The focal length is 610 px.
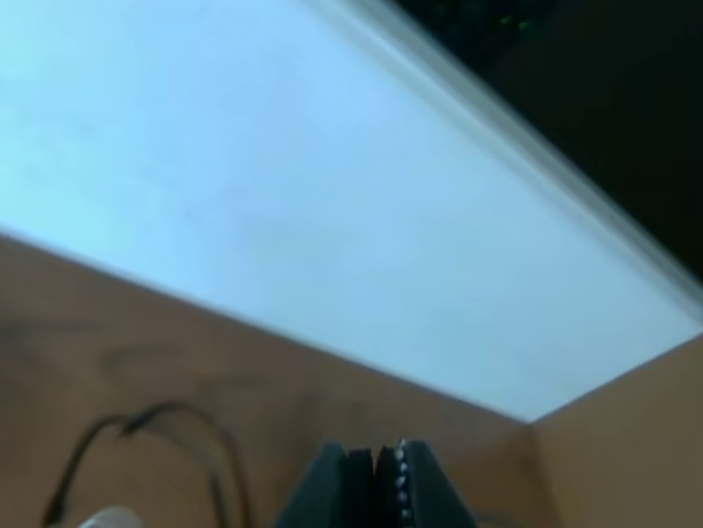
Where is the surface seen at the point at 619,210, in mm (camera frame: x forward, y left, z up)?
(816, -364, 73)

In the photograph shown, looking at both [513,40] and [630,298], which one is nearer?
[513,40]

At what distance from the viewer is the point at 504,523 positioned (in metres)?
0.900

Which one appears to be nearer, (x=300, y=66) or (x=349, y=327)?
(x=300, y=66)

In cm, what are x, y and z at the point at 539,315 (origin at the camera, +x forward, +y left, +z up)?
(84.1, -26.2, -7.2)

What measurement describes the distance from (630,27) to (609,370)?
56.5cm

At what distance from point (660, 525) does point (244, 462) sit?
664mm

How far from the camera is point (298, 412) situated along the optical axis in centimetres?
73.0

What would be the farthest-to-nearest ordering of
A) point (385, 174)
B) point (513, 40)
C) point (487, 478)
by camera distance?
1. point (487, 478)
2. point (513, 40)
3. point (385, 174)

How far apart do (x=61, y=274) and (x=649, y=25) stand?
2.293ft

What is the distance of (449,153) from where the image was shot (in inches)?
22.67

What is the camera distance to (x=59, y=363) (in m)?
0.553

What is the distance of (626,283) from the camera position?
810mm

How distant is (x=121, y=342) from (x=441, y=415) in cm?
52.0

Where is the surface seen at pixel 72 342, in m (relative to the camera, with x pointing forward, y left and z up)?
(0.573, 0.256, -0.072)

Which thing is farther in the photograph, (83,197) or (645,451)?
(645,451)

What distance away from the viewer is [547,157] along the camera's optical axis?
0.648 meters

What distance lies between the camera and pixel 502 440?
3.391 ft

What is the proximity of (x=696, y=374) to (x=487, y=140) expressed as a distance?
62.5 cm

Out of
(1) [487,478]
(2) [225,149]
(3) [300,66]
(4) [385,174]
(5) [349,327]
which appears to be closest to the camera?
(3) [300,66]

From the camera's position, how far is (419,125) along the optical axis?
543 mm

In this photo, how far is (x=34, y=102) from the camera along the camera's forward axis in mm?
474

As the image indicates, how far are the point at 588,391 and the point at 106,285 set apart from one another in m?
0.822
